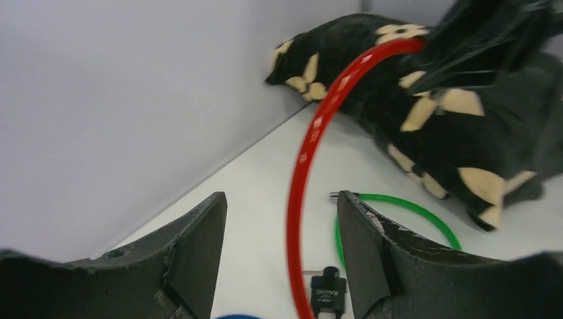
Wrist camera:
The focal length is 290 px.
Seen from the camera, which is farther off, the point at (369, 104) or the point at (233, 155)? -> The point at (233, 155)
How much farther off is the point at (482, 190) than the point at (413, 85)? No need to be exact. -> 0.12 m
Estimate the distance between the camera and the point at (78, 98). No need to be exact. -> 0.53 m
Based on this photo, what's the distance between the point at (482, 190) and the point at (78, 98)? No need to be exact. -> 0.70 m
